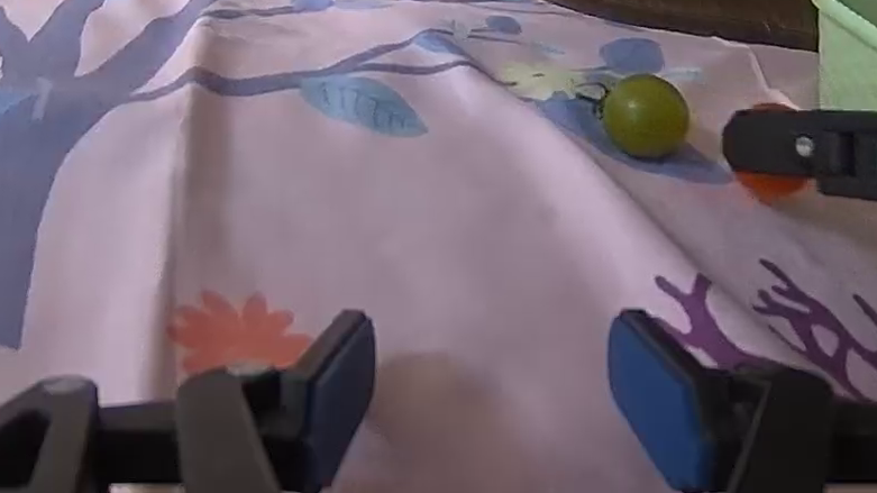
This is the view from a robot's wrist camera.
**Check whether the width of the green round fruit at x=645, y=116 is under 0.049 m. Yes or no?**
yes

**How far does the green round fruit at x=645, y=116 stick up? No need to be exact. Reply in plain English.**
The green round fruit at x=645, y=116 stands 0.02 m high.

